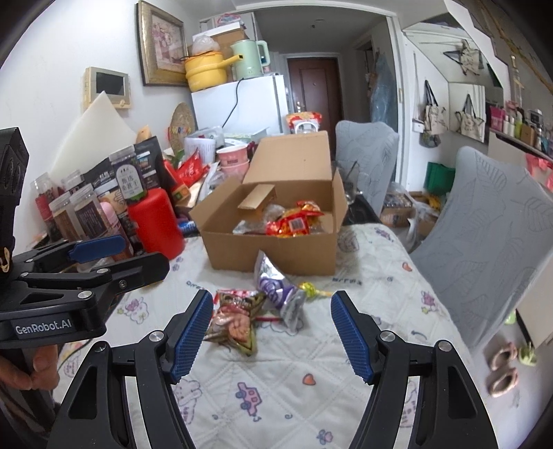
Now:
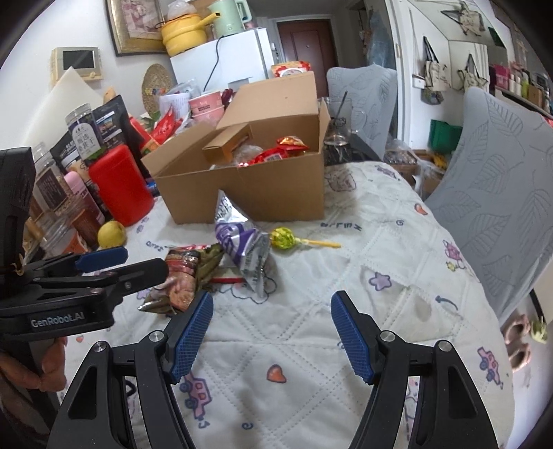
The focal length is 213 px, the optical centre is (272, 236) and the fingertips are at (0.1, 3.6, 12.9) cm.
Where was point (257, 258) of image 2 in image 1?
[294, 305]
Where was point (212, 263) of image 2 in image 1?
[258, 306]
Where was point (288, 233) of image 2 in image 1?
[311, 287]
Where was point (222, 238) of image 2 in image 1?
[268, 291]
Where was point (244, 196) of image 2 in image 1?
[277, 256]
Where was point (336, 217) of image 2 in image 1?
[344, 273]
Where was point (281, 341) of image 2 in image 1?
[309, 359]
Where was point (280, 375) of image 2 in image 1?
[311, 380]
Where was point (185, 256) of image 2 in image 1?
[240, 301]
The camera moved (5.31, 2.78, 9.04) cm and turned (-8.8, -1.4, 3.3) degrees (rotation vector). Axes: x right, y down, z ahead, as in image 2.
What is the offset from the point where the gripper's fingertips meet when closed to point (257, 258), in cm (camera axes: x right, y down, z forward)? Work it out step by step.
Same point in image 1: (294, 305)
Lens distortion: small
Without the rotation = (294, 305) rotated by (8.8, 1.4, -3.3) degrees = (301, 269)
Shift in x = 301 - 257 = 44 px
Pixels from centre = 301 - 272 = 29 px
Depth = (focal length · move right - pixels from centre · move ahead) / shift = (213 · 5.31 - 29 · 9.04) / 44 = (1131.03 - 262.16) / 44 = 868.87 / 44 = 19.7 cm
Right of the camera = (x - centre x) · depth / focal length = (257 - 272) · 19.7 / 213 = -1.4 cm
Down from the camera = (y - centre y) · depth / focal length = (258 - 236) · 19.7 / 213 = 2.0 cm
Offset = (right, down, depth) - fingertips = (-1.4, 2.0, 19.7) - (0.1, 3.6, 12.9) = (-1.5, -1.6, 6.8) cm
Between the fingers? no
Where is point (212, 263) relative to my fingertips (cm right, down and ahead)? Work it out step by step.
Same point in image 1: (258, 306)
Lens distortion: small
Without the rotation = (258, 306) rotated by (8.8, 1.4, -3.3) degrees = (267, 272)
Shift in x = 267 - 212 = 55 px
Pixels from centre = 267 - 272 = -5 px
Depth = (focal length · move right - pixels from centre · move ahead) / shift = (213 · 5.31 - (-5) · 9.04) / 55 = (1131.03 - (-45.2)) / 55 = 1176.23 / 55 = 21.4 cm
Right of the camera ≈ -6.3 cm
Down from the camera ≈ 2.8 cm
Offset = (right, down, depth) - fingertips = (-6.3, 2.8, 21.4) - (0.1, 3.6, 12.9) = (-6.4, -0.8, 8.5) cm
Between the fingers? no
